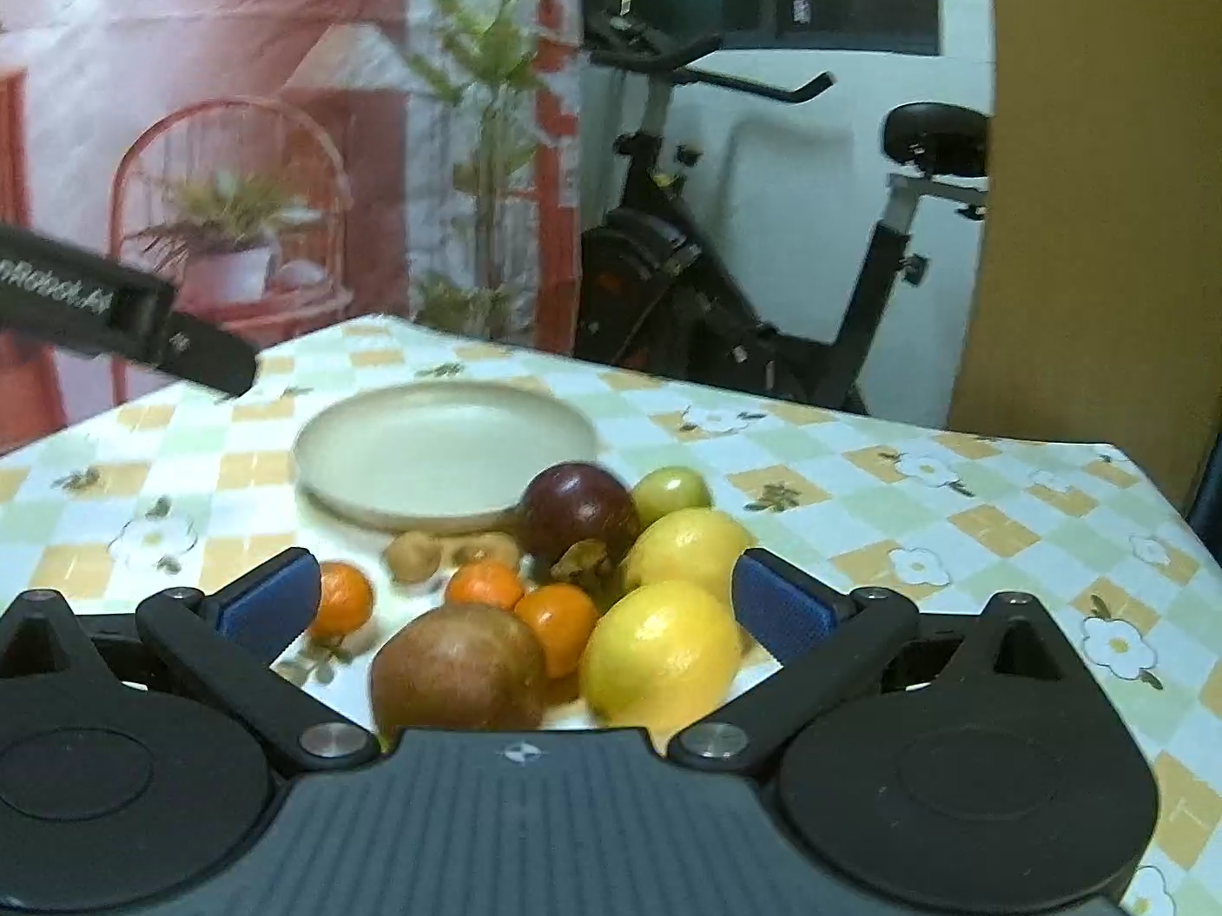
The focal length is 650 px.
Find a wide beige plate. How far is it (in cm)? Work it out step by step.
Pixel: (423, 454)
Opposite edges: (295, 461), (597, 452)
Size in the image = sqrt((597 - 295)^2 + (461 - 452)^2) = 302 px
Actual size: about 18.7 cm
Distance = focal length * actual size / size in the image = 650 * 18.7 / 302 = 40.2 cm
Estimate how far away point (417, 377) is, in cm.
58.3
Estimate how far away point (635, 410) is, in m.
0.522
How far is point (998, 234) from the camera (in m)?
0.501
